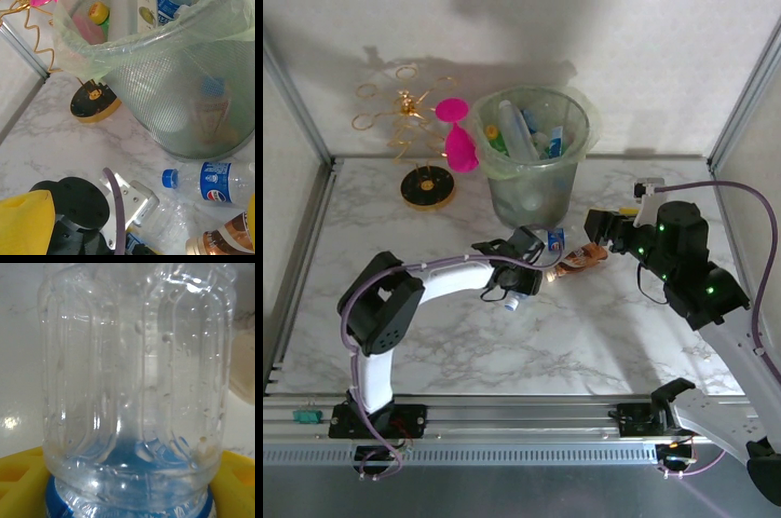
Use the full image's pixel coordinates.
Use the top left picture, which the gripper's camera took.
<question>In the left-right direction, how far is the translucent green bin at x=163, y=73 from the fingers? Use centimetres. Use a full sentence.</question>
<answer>Centering the tool tip on the translucent green bin at x=163, y=73 calls for a sideways translation of 1.3 centimetres right.</answer>
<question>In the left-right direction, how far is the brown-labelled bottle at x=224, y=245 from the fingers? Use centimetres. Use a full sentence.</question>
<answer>Centering the tool tip on the brown-labelled bottle at x=224, y=245 calls for a sideways translation of 9.3 centimetres right.</answer>
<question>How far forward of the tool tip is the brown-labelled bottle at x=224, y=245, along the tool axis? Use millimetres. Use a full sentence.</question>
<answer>The axial distance from the jaws to the brown-labelled bottle at x=224, y=245 is 162 millimetres.</answer>
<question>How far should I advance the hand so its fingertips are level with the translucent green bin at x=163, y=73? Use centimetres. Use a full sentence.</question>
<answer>Projected onto the approach axis, the distance from the fingertips to the translucent green bin at x=163, y=73 comes to 21.5 centimetres.</answer>
